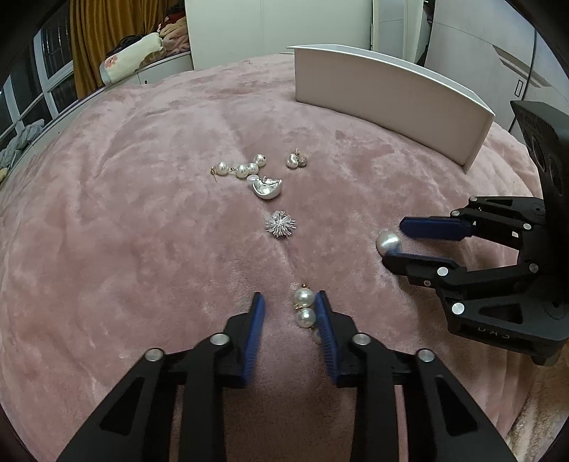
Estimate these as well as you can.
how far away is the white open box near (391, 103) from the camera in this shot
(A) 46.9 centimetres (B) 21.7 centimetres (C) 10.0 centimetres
(B) 21.7 centimetres
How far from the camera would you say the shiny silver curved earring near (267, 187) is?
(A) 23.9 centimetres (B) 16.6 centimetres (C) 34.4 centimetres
(B) 16.6 centimetres
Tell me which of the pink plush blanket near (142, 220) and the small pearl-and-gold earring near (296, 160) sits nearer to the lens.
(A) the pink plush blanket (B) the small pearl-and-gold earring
(A) the pink plush blanket
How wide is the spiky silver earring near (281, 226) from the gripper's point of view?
2.0 centimetres
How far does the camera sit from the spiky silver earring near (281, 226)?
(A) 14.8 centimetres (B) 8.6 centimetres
(A) 14.8 centimetres
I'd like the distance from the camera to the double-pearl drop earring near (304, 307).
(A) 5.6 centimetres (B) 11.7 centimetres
(B) 11.7 centimetres
